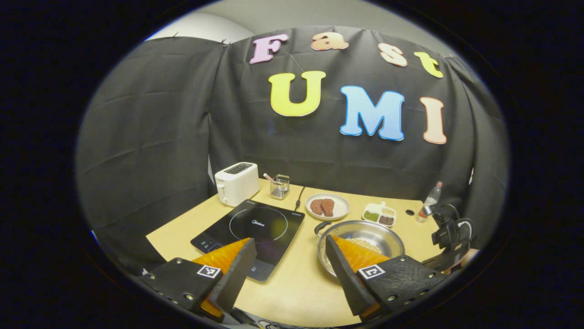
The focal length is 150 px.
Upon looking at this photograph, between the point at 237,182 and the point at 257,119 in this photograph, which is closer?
the point at 237,182

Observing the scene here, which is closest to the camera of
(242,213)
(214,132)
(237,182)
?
(242,213)

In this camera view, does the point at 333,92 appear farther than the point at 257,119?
No

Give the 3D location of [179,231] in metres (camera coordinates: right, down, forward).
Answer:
(-0.452, 0.297, 0.402)

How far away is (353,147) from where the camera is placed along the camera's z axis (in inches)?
28.83

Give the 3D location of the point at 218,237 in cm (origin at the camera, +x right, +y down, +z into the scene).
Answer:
(-23.7, 25.7, 37.6)

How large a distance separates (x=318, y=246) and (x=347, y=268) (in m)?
0.32

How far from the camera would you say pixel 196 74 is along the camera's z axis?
2.207 feet

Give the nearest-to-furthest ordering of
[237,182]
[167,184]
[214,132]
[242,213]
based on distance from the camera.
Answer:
[242,213] < [237,182] < [167,184] < [214,132]

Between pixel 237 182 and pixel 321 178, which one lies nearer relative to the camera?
pixel 237 182

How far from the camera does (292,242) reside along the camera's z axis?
44.1cm

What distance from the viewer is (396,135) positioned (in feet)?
2.04

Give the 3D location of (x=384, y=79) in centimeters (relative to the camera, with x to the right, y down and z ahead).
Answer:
(51.3, -54.9, 53.7)

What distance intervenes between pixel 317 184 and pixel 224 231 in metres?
0.61

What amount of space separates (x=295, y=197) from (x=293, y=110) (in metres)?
0.54

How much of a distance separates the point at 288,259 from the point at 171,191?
88.8 cm

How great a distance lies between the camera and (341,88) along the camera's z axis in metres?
0.65

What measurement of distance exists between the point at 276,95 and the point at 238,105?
0.29 metres

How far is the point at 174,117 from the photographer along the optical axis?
0.67 m

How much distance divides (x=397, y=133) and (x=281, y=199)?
2.449 feet

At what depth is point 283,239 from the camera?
40.4 centimetres

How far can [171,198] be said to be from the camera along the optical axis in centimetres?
72.1

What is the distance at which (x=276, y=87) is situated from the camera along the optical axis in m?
0.75
